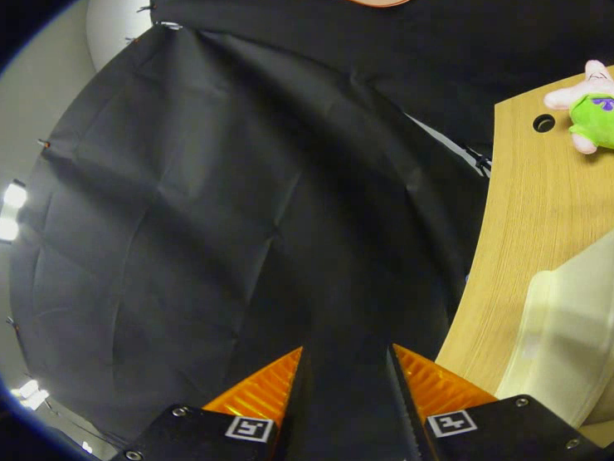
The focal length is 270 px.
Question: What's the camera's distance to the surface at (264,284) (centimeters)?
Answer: 69.0 centimeters

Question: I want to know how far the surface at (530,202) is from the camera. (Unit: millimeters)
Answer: 390 millimeters

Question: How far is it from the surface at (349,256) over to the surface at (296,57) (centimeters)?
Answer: 71.7 centimeters

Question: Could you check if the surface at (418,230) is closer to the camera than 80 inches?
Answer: yes

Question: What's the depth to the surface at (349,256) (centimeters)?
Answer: 73.9 centimeters

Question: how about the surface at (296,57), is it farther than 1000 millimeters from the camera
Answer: no

